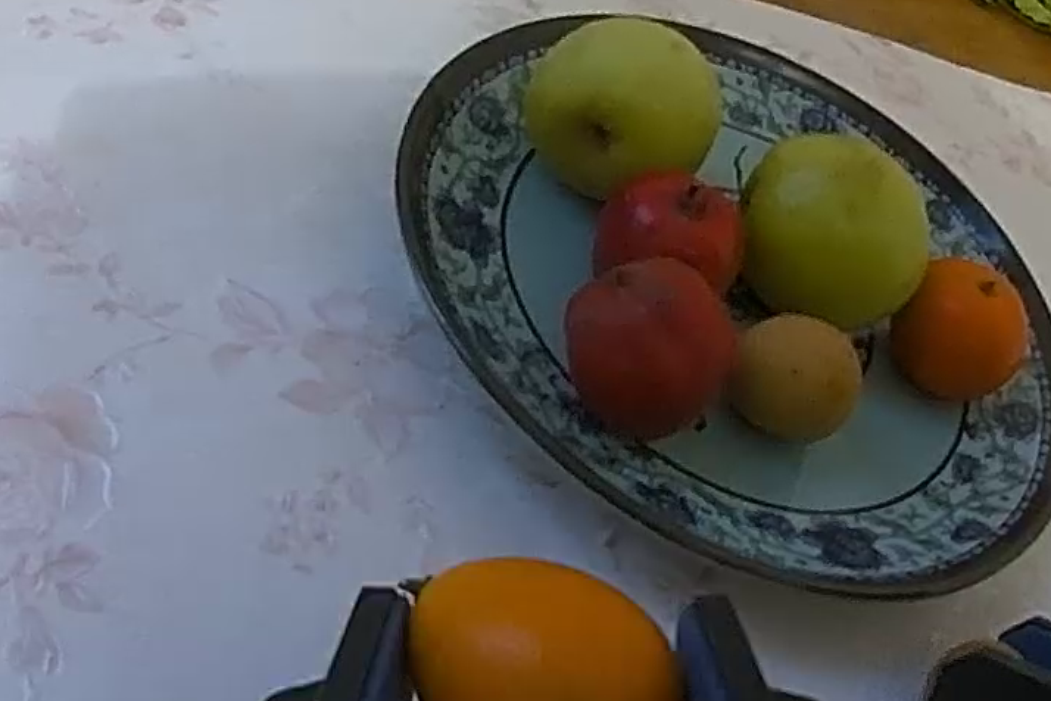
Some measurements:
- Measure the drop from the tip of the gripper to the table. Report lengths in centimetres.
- 2.0 centimeters
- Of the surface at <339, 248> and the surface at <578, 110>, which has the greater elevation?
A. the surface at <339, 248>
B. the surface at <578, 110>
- B. the surface at <578, 110>
